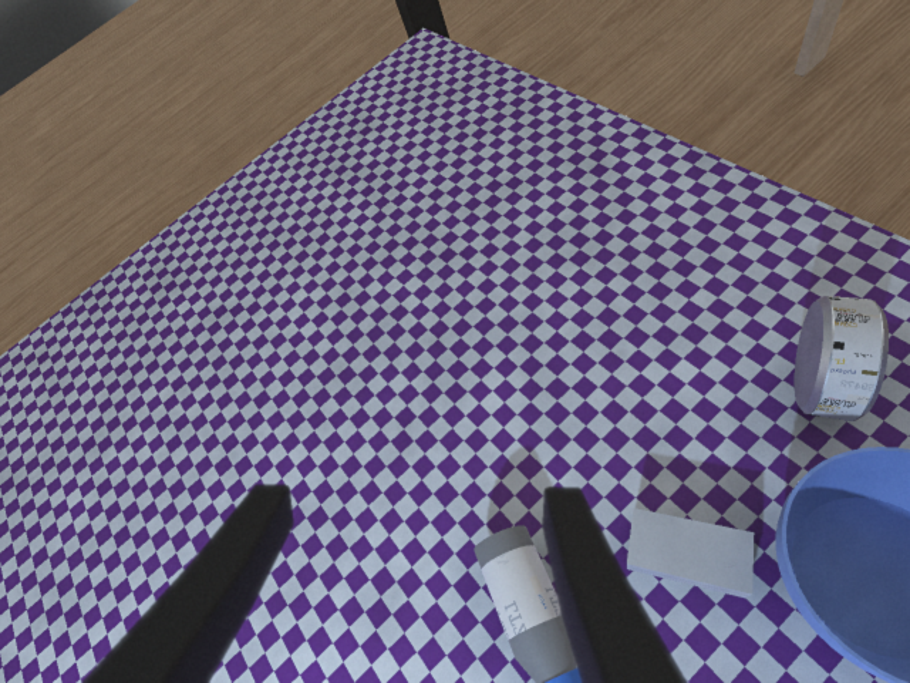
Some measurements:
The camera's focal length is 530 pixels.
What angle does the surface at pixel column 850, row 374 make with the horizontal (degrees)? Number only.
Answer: 43
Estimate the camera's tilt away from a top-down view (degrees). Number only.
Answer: 34
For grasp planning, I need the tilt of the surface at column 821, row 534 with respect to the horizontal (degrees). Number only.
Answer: 0
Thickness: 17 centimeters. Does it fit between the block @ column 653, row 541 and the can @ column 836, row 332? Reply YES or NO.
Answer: NO
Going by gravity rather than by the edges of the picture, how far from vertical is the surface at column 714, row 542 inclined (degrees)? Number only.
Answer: 90
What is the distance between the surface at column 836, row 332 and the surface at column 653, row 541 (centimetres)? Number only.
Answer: 18
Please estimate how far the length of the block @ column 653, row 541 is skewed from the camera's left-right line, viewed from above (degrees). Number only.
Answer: 16
